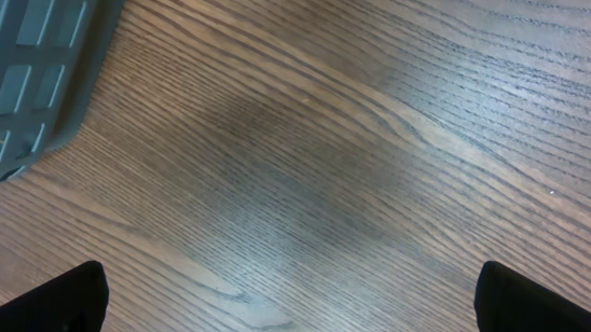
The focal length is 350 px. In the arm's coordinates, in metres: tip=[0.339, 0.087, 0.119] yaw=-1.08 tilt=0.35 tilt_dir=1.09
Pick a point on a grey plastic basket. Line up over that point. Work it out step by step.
Grey plastic basket: at (10, 58)
Going straight down, the gripper lands at: (326, 177)
Error right in the image ≈ -0.139 m
Error up in the image ≈ 0.065 m
Image right, in the arm's axes = (cos(yaw), sin(yaw)) = (cos(-1.08), sin(-1.08)) = (0.471, -0.882)
Image up, in the arm's axes = (-sin(yaw), cos(yaw)) = (0.882, 0.471)
Move = error right · image right + error up · image up = -0.139 · (0.471, -0.882) + 0.065 · (0.882, 0.471) = (-0.008, 0.153) m
New position = tip + move = (0.339, 0.087) + (-0.008, 0.153) = (0.331, 0.240) m
Distance to move = √((-0.008)² + 0.153²) = 0.153 m
Lined up to begin with (within 0.02 m)? 0.153 ≥ 0.02, so no
